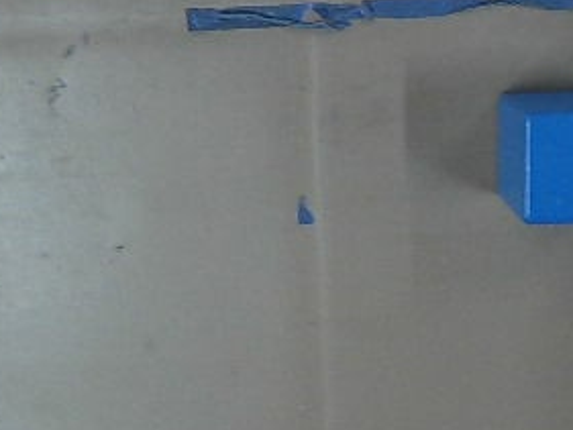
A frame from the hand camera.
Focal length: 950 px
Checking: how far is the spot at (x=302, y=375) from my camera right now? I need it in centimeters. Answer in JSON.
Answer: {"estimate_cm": 48.5}
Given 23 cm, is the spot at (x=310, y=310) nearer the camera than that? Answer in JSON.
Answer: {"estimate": false}
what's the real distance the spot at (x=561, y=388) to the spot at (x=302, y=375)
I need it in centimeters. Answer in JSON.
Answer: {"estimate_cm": 12.8}
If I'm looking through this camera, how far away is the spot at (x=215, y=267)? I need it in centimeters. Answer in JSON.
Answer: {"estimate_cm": 46.7}
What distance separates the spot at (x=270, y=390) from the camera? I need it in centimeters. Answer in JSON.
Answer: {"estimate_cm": 48.7}
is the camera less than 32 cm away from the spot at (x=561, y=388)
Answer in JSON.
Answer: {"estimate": false}
